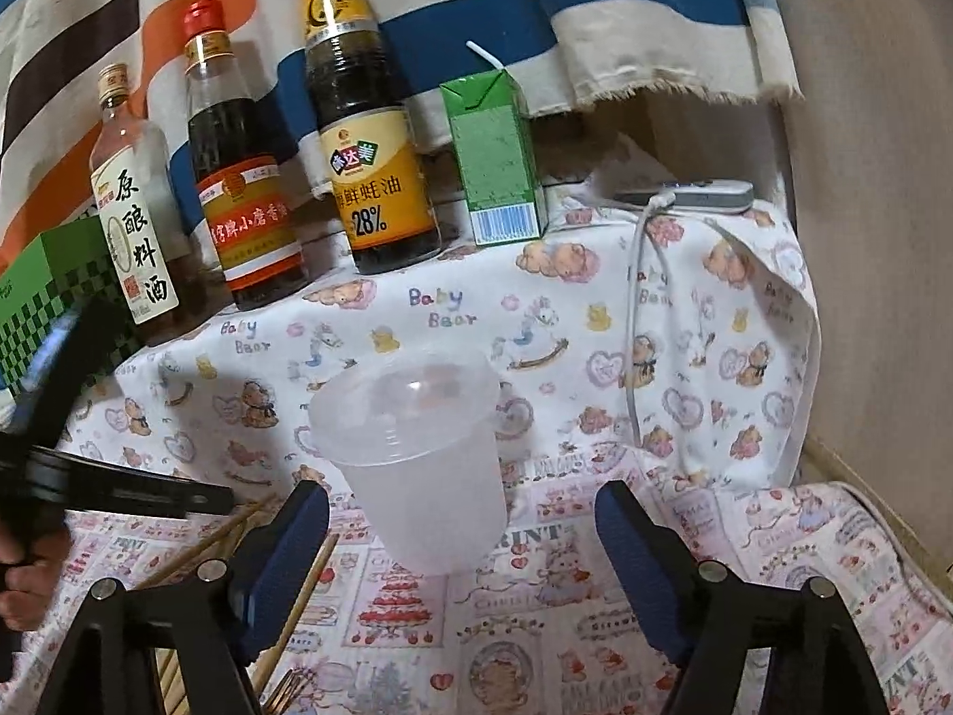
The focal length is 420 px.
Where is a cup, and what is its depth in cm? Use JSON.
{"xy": [422, 459], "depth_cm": 17.2}
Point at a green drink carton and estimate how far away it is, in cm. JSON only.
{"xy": [497, 160], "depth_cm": 22.0}
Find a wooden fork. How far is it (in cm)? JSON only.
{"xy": [286, 691], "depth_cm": 15.1}
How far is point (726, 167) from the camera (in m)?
0.250
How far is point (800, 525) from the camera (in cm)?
17.0
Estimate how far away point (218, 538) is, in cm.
26.9
